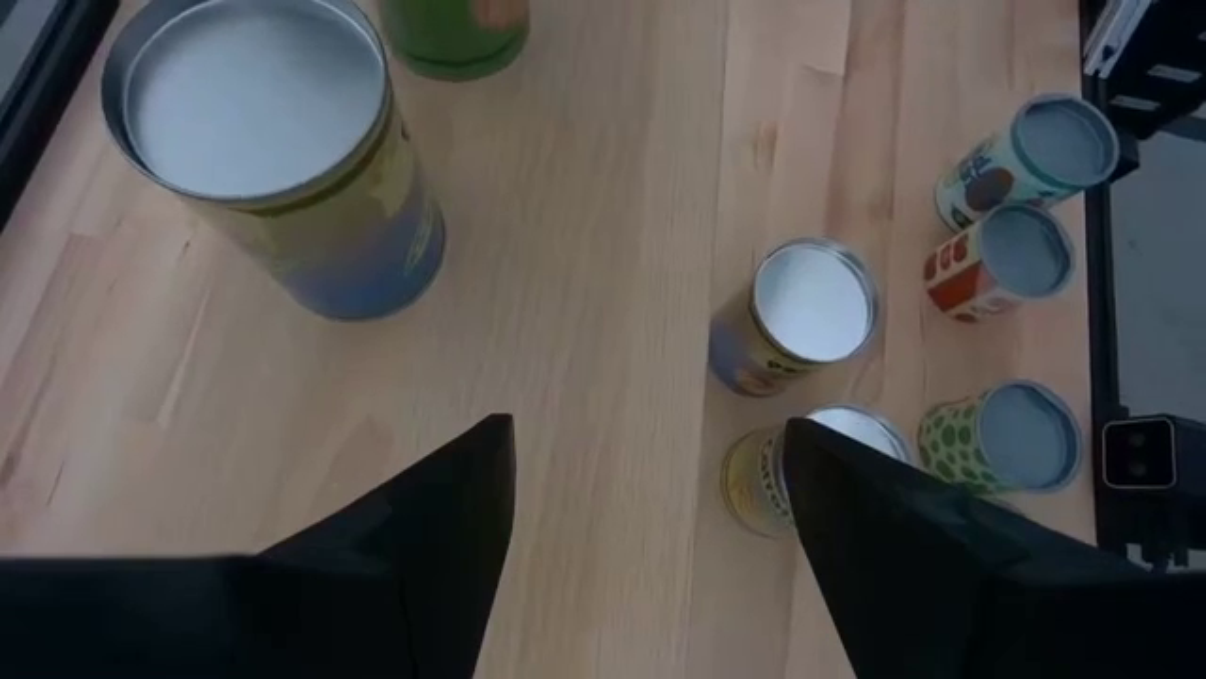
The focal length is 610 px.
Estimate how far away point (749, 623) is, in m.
0.355
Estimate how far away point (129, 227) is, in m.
0.382
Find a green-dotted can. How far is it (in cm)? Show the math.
Pixel: (999, 440)
Edges: (997, 388), (1001, 491)
Size in pixels = √((1001 − 997)² + (491 − 388)²) = 103 px
Actual size ≈ 5.9 cm
Depth = focal length × actual size / size in pixels = 610 × 5.9 / 103 = 34.9 cm
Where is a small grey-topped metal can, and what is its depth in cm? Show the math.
Pixel: (1044, 159)
Edges: (1006, 128), (1043, 206)
Size in pixels = √((1043 − 1006)² + (206 − 128)²) = 86 px
Actual size ≈ 5.4 cm
Depth = focal length × actual size / size in pixels = 610 × 5.4 / 86 = 38.3 cm
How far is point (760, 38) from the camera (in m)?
0.466
